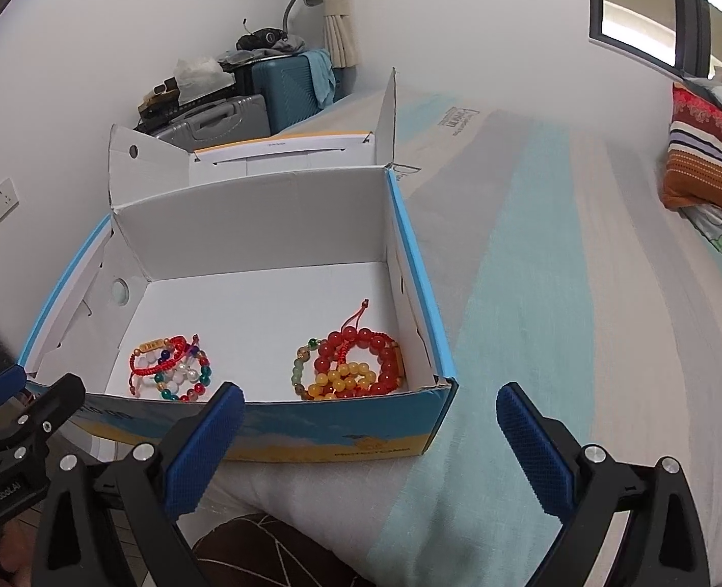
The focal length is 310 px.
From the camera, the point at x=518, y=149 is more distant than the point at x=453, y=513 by fifty-four centimetres.
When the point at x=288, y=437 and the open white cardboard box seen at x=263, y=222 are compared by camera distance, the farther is the open white cardboard box seen at x=263, y=222.
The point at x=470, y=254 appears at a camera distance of thirty-seven centimetres.
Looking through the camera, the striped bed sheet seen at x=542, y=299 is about thirty-one centimetres away.
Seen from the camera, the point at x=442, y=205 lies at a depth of forty-eight centimetres.
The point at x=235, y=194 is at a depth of twenty-nine centimetres.
